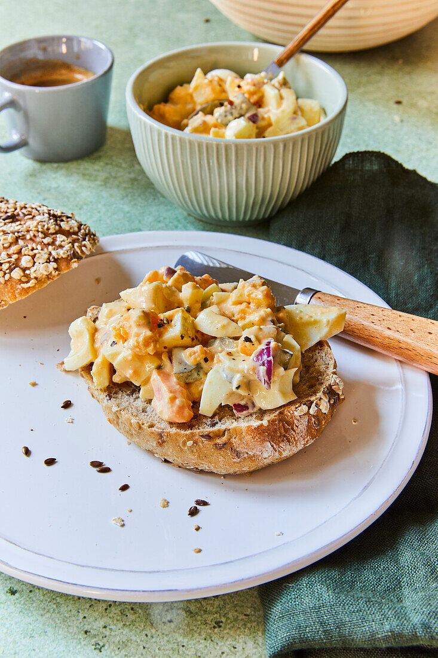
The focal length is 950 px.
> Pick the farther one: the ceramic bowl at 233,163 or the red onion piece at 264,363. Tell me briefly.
I think the ceramic bowl.
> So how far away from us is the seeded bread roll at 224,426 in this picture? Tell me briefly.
The seeded bread roll at 224,426 sits about 0.38 m away.
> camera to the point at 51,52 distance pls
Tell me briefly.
Roughly 0.59 m.
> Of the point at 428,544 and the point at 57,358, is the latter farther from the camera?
Yes
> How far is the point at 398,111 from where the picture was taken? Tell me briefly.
The depth is 0.65 m.
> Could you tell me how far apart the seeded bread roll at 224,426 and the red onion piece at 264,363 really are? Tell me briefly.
About 0.03 m.
